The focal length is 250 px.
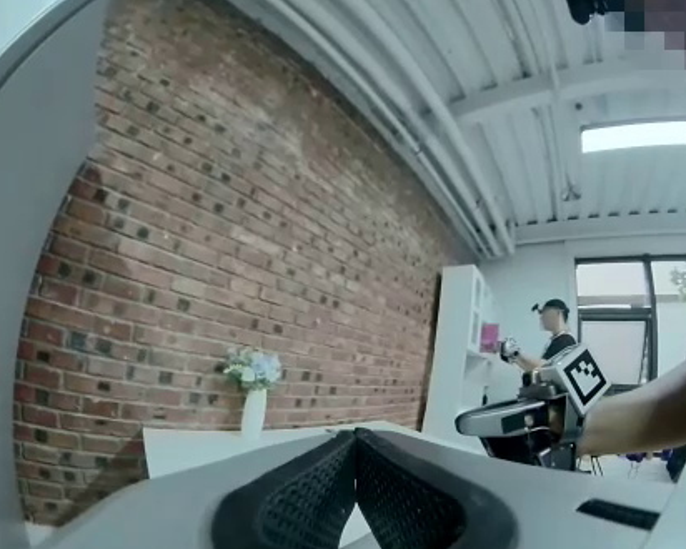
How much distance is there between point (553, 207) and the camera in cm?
238.7

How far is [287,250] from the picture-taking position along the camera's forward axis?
103.0 cm

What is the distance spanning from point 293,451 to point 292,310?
0.95 metres

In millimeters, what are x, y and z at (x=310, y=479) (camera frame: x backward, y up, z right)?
(-69, -70, -11)

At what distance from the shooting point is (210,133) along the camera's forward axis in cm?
82.7

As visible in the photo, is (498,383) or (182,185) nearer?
(182,185)

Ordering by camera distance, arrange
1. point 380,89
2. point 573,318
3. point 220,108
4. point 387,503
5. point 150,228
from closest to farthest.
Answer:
point 387,503 < point 150,228 < point 220,108 < point 380,89 < point 573,318

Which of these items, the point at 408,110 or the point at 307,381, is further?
the point at 408,110

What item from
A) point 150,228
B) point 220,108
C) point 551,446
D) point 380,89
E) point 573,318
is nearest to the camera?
point 551,446

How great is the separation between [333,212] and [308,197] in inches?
6.17

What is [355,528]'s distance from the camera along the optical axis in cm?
36.8

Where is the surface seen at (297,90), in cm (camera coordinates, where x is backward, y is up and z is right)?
(-113.8, 92.9, -22.6)

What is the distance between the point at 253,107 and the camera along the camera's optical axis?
962 mm

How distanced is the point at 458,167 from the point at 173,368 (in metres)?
2.37

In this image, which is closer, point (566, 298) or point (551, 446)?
point (551, 446)

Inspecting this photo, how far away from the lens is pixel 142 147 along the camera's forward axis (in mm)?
655

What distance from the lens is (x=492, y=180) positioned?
226.8 centimetres

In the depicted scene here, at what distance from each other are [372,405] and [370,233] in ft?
3.24

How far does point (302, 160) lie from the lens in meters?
1.13

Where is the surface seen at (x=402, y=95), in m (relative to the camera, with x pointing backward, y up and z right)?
(-1.295, 1.030, 0.330)

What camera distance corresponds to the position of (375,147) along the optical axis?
5.140ft

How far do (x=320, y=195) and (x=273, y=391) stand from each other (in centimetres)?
90.0

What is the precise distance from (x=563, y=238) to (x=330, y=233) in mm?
2899
